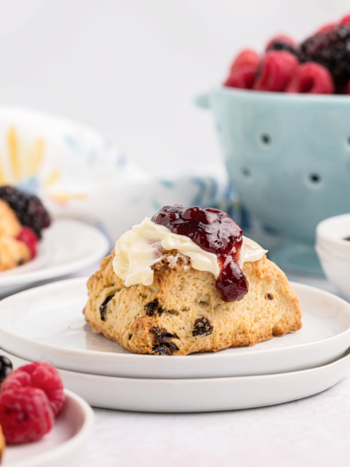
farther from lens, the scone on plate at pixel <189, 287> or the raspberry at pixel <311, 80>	the raspberry
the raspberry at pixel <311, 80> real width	2.2 cm
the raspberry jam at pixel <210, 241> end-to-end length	4.3 cm
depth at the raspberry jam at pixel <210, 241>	37.5 cm
